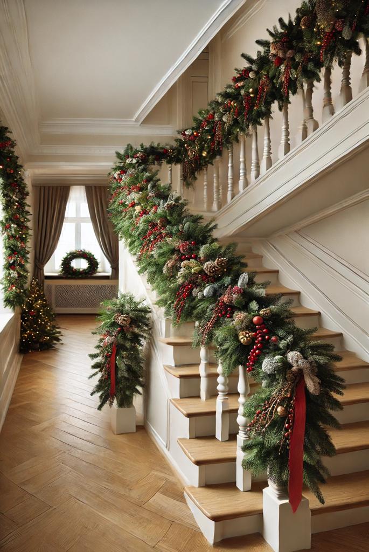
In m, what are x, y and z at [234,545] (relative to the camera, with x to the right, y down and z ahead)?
(0.25, 1.36, 2.17)

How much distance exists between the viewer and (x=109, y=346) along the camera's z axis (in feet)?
11.4

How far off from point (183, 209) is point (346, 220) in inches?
54.3

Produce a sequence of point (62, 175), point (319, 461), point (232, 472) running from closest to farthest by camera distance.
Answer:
point (319, 461), point (232, 472), point (62, 175)

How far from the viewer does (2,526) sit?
233 cm

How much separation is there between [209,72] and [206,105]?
51 cm

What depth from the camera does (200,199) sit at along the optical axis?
6.25m

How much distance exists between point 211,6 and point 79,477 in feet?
11.1

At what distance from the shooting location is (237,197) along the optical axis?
4.23m

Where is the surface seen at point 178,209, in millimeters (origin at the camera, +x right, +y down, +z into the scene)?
(-52, -532, 3465)

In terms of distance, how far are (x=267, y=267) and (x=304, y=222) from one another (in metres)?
0.73

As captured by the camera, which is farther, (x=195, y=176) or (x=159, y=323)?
(x=195, y=176)

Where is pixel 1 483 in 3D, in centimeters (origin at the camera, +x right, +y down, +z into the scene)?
(-117, 133, 275)

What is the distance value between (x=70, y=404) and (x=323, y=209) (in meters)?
2.99

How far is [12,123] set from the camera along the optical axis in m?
4.68

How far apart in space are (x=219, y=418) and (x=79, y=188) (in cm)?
835

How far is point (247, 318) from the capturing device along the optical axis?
6.99 ft

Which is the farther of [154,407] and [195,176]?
[195,176]

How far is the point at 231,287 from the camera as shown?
7.86 feet

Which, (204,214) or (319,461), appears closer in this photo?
(319,461)

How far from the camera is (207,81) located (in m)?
6.68

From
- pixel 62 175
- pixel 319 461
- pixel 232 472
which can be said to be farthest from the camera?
pixel 62 175

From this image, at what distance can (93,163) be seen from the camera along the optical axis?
5.98 metres
